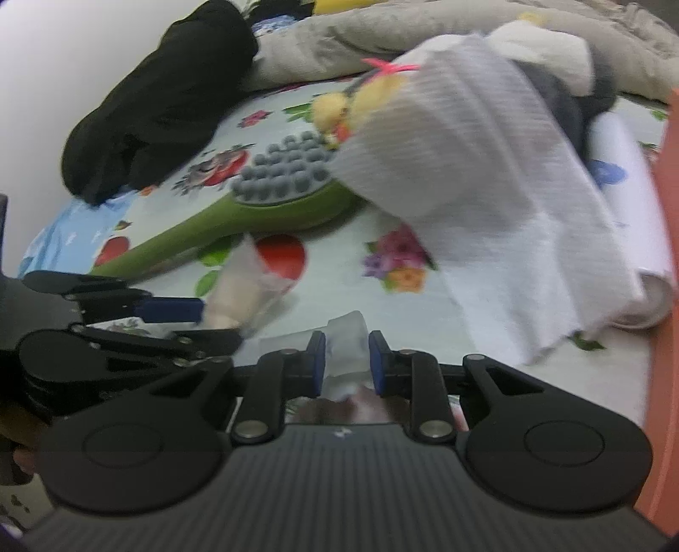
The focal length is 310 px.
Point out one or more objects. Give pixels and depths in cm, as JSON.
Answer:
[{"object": "puff bag", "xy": [238, 289], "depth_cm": 21.9}, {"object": "small translucent white pouch", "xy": [346, 335], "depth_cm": 14.8}]

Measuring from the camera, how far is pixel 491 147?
152 mm

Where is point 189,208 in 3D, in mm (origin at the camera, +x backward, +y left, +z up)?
(-332, 182, 62)

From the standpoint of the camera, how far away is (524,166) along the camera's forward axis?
158 millimetres

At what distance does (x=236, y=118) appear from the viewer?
1.545ft

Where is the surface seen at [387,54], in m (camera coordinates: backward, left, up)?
(-0.429, -0.069, 0.336)

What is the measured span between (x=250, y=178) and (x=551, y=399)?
0.26 m

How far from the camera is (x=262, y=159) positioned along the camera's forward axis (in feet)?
0.85

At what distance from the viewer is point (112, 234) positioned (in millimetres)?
355

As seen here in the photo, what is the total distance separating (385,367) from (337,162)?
0.365ft

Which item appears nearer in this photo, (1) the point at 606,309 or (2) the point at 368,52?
(1) the point at 606,309

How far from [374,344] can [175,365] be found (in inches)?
3.97

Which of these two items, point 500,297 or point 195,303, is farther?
point 195,303

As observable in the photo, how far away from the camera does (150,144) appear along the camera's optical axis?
0.37m

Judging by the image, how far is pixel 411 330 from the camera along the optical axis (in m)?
0.18

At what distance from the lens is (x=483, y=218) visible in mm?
181

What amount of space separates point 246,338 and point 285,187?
115mm
